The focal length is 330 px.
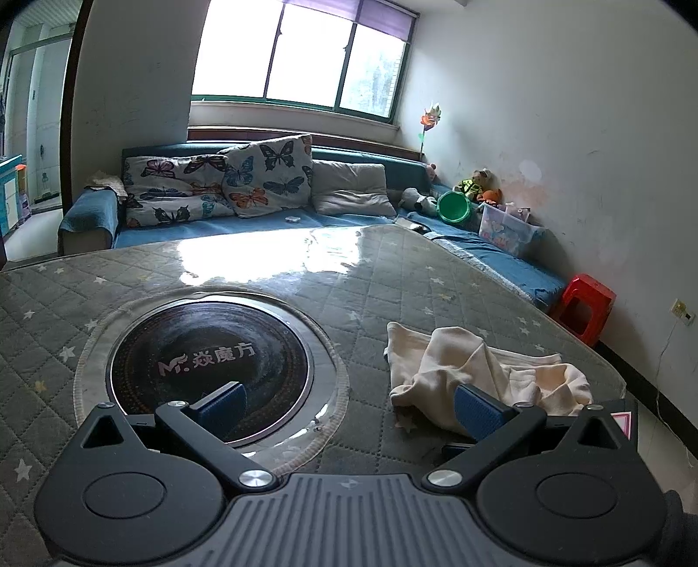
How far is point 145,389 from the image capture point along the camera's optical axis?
0.273 m

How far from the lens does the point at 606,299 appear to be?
1327mm

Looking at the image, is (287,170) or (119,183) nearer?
(119,183)

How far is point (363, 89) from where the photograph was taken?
262.6 centimetres

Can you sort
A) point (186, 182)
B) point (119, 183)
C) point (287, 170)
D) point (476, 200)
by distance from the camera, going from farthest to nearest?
point (476, 200) → point (287, 170) → point (186, 182) → point (119, 183)

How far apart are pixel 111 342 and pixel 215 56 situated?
2.690 m

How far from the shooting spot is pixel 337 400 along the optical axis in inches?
12.57

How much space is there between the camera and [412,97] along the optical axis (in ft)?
8.694

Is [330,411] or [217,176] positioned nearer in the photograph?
[330,411]

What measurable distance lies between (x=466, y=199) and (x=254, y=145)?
57.81 inches

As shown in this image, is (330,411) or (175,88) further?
(175,88)

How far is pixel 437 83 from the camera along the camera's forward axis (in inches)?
92.27

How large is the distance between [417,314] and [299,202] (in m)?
1.603

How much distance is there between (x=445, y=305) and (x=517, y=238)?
1658mm

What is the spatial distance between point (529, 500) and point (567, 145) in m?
2.330

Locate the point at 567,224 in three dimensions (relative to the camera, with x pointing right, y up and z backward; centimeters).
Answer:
(142.2, 54.9, -171.6)

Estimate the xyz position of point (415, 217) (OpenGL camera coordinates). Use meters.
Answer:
(0.451, 0.625, -2.147)

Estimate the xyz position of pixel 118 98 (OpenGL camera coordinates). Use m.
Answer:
(-1.329, 1.205, -1.200)

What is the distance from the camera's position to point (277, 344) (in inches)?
14.88

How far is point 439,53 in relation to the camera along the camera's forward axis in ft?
7.257

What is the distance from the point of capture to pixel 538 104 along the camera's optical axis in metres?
1.641

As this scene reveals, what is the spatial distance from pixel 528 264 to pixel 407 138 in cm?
180.0

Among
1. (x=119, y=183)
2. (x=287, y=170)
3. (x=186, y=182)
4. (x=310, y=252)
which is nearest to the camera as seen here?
(x=310, y=252)
